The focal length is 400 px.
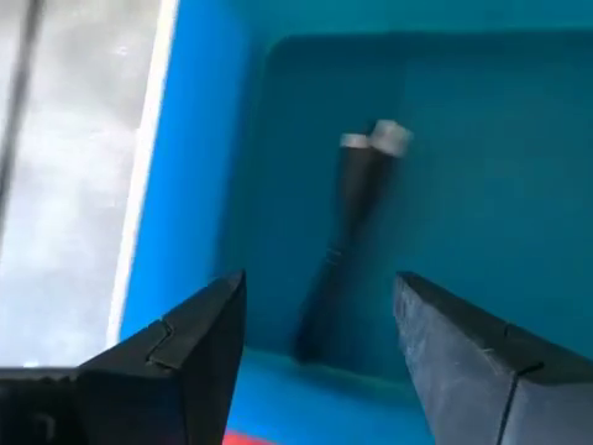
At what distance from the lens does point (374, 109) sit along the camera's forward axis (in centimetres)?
19.4

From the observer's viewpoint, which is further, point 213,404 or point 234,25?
point 234,25

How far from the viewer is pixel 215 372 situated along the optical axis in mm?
77

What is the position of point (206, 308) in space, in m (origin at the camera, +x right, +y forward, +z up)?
(-0.018, 0.080, -0.017)

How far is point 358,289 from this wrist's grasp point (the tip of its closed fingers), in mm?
77

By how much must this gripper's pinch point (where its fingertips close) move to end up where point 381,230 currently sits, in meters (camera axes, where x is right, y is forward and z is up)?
(0.031, 0.075, 0.016)

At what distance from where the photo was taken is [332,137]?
0.642ft

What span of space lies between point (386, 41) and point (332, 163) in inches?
2.48

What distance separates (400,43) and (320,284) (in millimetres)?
120

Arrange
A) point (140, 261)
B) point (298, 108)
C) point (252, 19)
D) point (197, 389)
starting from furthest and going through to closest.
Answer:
point (298, 108), point (252, 19), point (140, 261), point (197, 389)

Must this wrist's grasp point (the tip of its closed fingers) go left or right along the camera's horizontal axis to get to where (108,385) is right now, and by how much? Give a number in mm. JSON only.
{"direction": "left", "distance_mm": 27}

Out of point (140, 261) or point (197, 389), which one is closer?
point (197, 389)

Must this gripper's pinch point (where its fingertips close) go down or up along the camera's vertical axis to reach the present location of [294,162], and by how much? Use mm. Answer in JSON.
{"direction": "up", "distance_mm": 49}

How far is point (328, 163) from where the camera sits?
19.6cm

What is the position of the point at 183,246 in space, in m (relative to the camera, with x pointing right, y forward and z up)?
(-0.051, 0.180, -0.011)

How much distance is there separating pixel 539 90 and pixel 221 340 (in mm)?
175

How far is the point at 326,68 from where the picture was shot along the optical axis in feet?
0.666

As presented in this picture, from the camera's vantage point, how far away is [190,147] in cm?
18.2

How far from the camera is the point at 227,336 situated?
85 millimetres

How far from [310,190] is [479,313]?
0.404 ft

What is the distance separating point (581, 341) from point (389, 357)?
0.248 ft

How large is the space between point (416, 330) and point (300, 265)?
4.13 inches

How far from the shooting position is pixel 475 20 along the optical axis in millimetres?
174

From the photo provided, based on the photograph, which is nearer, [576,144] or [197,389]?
[197,389]

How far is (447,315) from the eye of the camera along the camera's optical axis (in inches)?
3.09

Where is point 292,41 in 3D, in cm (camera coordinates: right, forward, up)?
(-0.2, 19.5, 8.8)

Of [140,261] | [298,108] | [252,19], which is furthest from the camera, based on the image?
[298,108]
